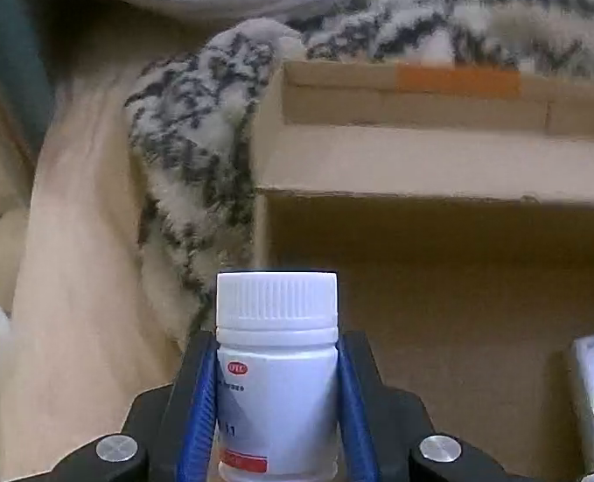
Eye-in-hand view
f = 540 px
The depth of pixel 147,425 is 0.089 metres.
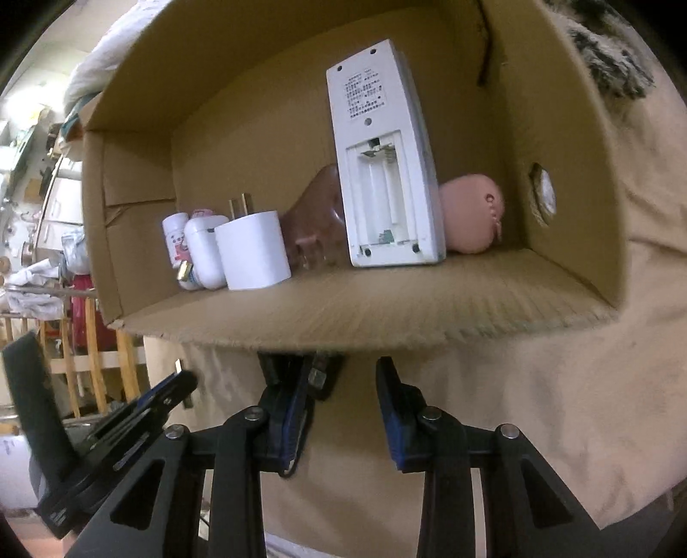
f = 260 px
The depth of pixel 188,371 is 0.211 metres.
